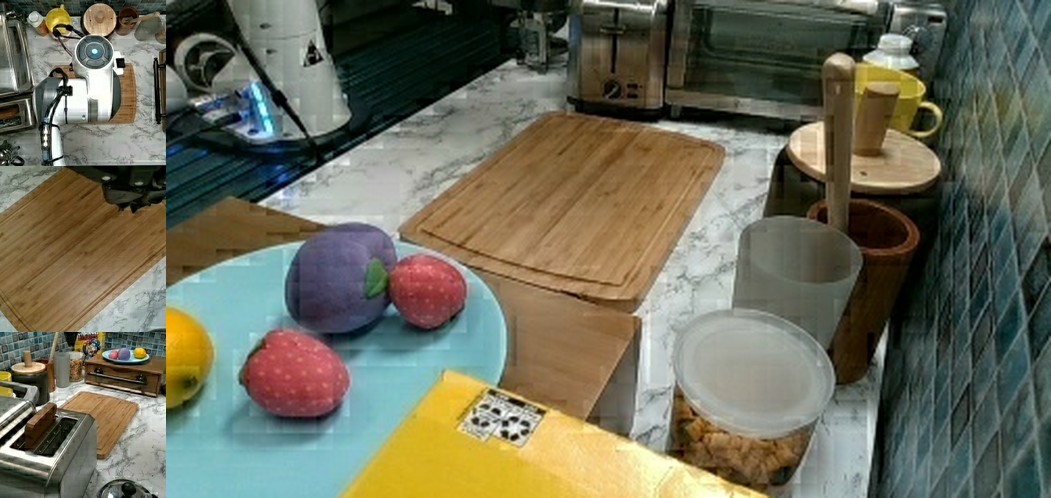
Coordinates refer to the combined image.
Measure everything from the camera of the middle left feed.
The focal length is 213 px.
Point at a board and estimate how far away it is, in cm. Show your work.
Pixel: (72, 262)
Endpoints: (35, 188), (116, 296)
Size in pixels = √((116 − 35)² + (296 − 188)²) = 135 px
Actual size ≈ 29.4 cm
Distance from the camera = focal length × actual size ÷ size in pixels = 213 × 29.4 ÷ 135 = 46.4 cm
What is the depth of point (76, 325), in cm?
42.5
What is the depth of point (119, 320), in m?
0.433
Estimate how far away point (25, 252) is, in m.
0.451
